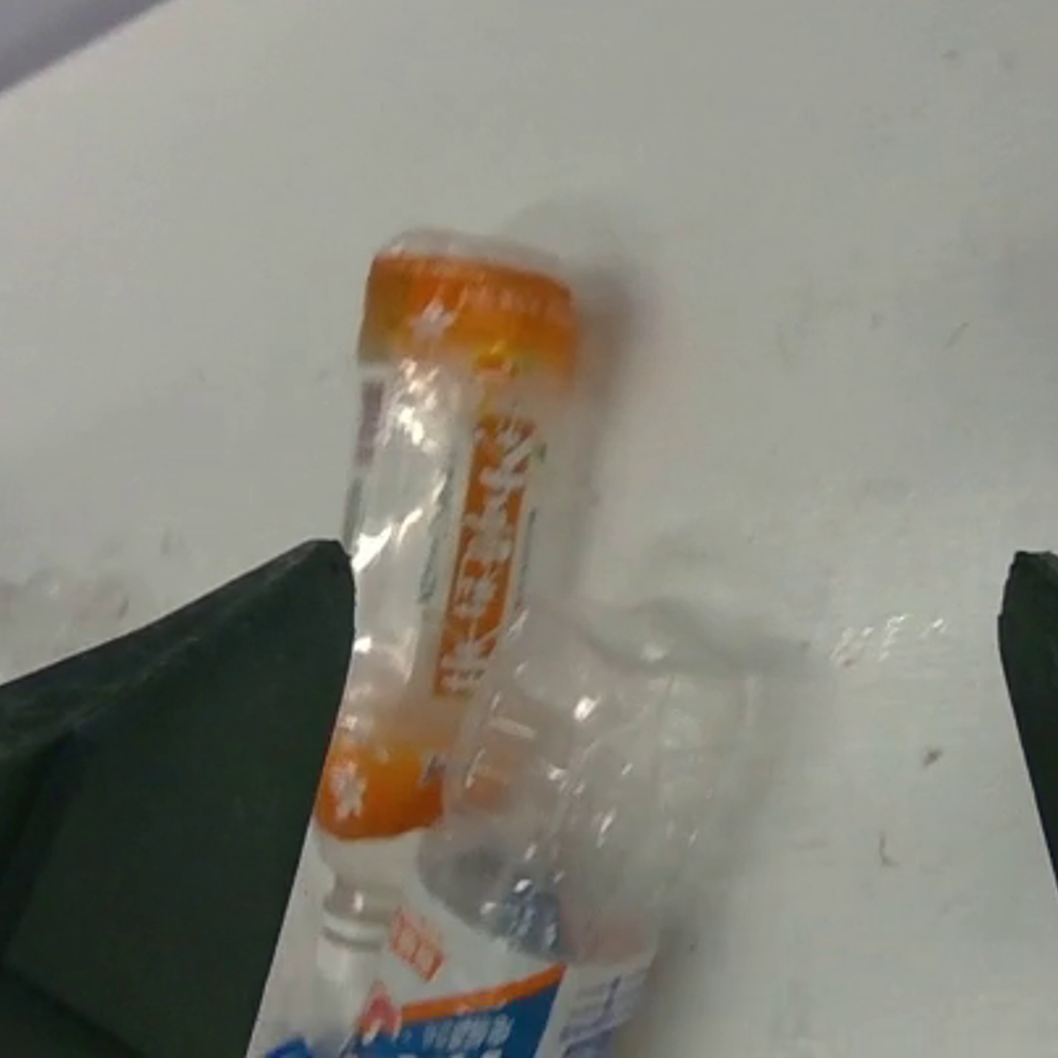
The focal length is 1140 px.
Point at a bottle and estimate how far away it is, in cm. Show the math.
Pixel: (471, 334)
Endpoints: (430, 820), (484, 237)
Span in pixels = √((484 - 430)² + (820 - 237)²) = 585 px
Physical span ≈ 16.9 cm
Depth = focal length × physical span / span in pixels = 1140 × 16.9 / 585 = 32.9 cm
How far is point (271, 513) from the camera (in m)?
0.437
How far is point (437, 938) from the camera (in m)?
0.289
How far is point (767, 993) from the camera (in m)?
0.311
